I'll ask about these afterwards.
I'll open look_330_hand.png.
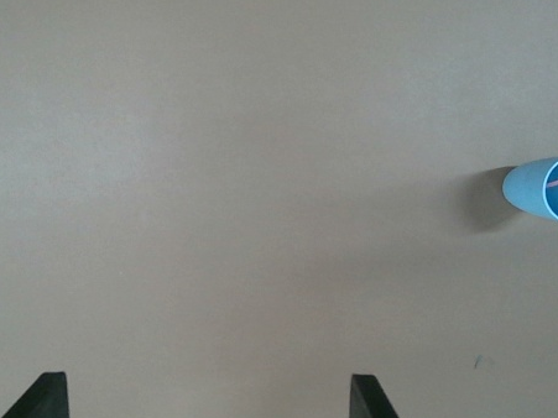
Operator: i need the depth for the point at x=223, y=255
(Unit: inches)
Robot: 24.7 inches
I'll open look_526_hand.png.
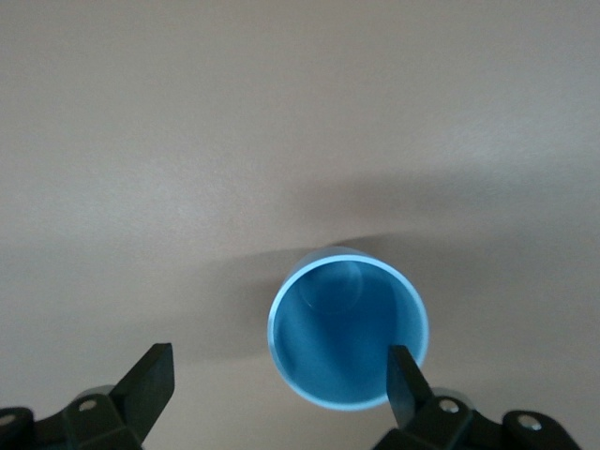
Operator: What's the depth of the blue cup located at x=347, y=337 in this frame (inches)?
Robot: 9.6 inches
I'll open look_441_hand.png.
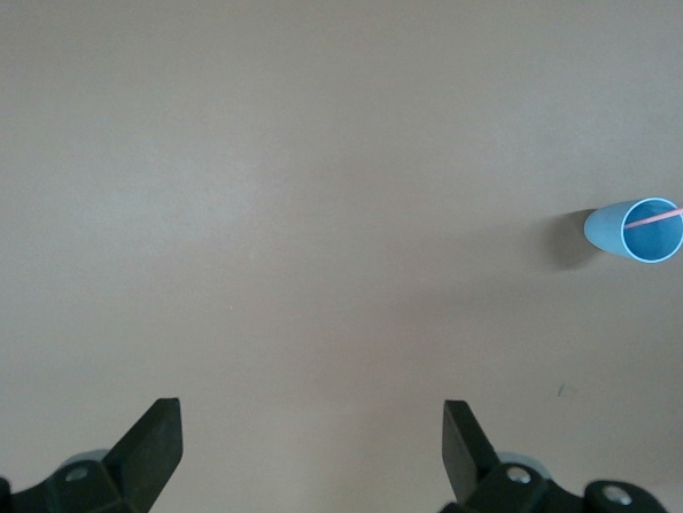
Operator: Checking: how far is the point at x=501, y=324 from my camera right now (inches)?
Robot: 25.4 inches
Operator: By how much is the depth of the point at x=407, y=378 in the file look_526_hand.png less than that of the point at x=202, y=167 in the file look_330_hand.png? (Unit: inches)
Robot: 19.4 inches
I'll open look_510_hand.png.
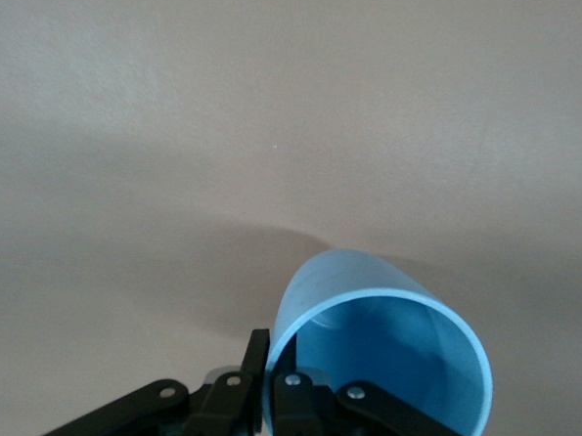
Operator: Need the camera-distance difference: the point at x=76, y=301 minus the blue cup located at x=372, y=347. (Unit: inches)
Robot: 1.7 inches
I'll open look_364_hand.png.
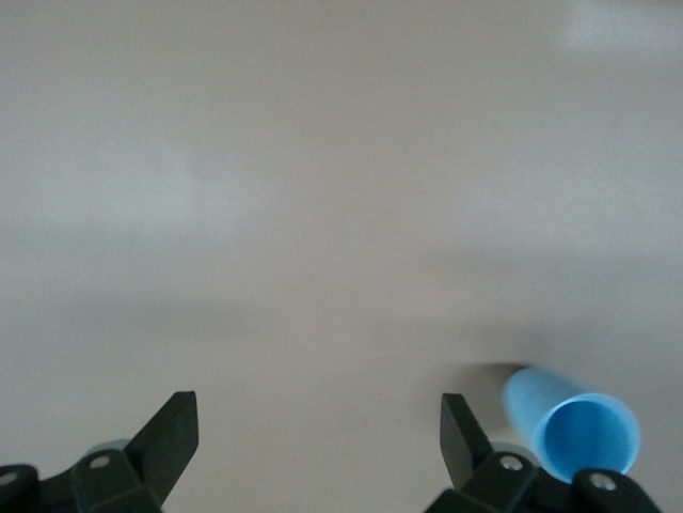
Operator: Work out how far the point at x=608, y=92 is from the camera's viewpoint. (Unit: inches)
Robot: 15.5 inches
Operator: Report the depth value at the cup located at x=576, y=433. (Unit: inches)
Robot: 14.7 inches
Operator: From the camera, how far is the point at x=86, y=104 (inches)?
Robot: 16.0 inches
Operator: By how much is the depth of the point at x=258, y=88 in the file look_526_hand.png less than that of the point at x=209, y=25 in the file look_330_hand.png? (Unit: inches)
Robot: 13.2 inches
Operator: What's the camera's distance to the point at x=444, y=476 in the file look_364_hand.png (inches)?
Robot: 17.0 inches
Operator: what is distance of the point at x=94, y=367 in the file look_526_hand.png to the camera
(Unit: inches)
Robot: 11.1 inches
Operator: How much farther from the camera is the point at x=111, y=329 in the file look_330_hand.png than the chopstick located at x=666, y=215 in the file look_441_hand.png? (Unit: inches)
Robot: 3.4 inches
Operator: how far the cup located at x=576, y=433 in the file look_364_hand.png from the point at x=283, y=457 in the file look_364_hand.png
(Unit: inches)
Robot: 11.3 inches
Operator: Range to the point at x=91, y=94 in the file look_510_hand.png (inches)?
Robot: 9.7 inches
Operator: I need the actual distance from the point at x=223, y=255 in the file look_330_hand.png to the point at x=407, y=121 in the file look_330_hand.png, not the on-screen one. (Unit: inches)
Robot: 11.6 inches
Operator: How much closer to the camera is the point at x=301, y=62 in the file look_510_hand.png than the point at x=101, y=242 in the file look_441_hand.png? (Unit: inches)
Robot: 15.1 inches
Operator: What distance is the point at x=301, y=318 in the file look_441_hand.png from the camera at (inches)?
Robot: 25.2 inches
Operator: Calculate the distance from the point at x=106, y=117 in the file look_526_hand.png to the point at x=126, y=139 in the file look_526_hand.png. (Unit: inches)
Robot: 0.8 inches
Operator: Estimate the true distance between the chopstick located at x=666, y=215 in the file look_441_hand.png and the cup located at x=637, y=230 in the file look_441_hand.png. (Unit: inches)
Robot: 2.9 inches
